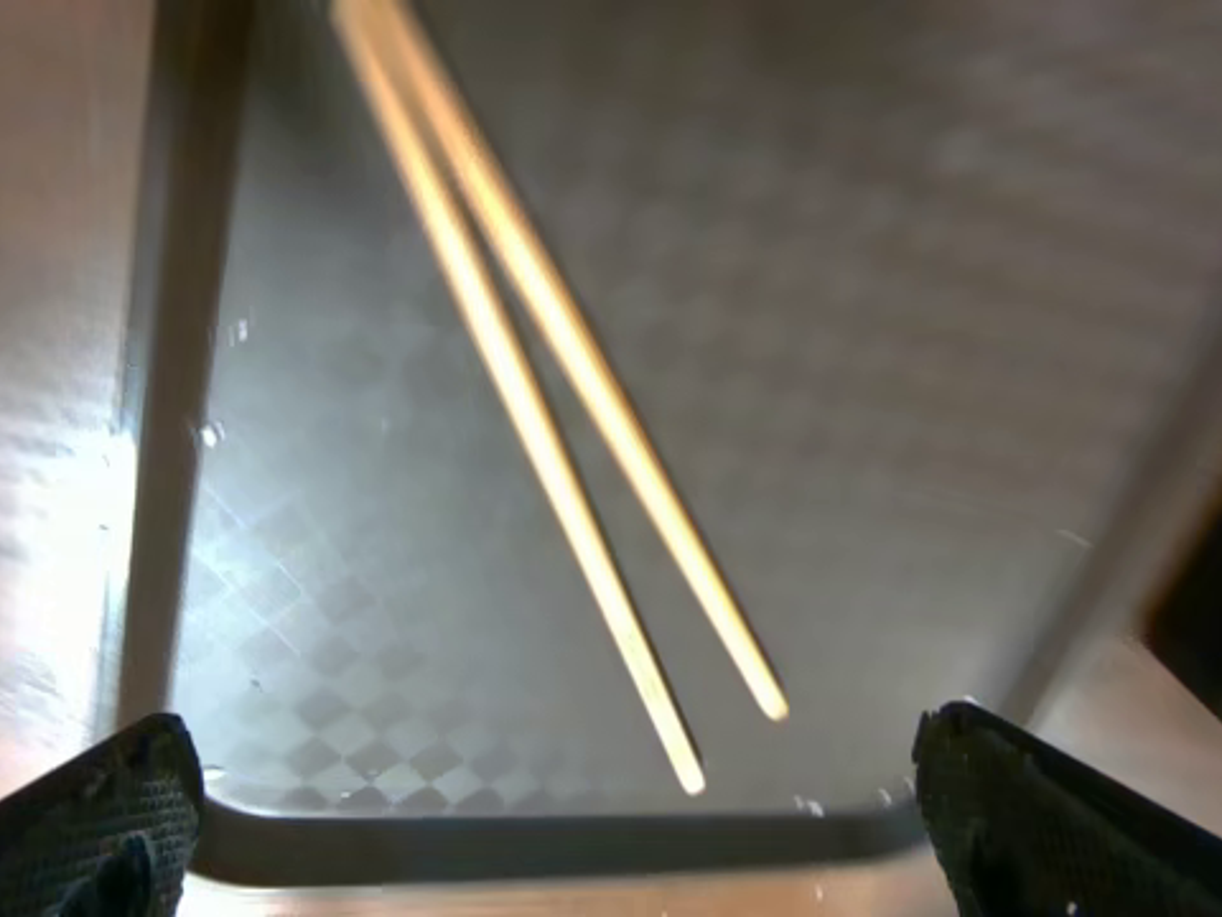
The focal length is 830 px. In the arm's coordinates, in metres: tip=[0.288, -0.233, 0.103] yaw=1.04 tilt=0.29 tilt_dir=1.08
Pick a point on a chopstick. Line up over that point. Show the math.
Chopstick: at (456, 253)
Spot straight below the gripper: (414, 411)
Error right in the image ≈ 0.011 m
Error up in the image ≈ 0.035 m
Image right, in the arm's axes = (cos(yaw), sin(yaw)) = (cos(1.04), sin(1.04)) = (0.506, 0.862)
Image up, in the arm's axes = (-sin(yaw), cos(yaw)) = (-0.862, 0.506)
Move = error right × image right + error up × image up = 0.011 × (0.506, 0.862) + 0.035 × (-0.862, 0.506) = (-0.025, 0.027) m
Target = tip + move = (0.288, -0.233) + (-0.025, 0.027) = (0.263, -0.206) m
Distance to move = √((-0.025)² + 0.027²) = 0.037 m
Lined up to begin with (within 0.02 m)? 0.037 ≥ 0.02, so no
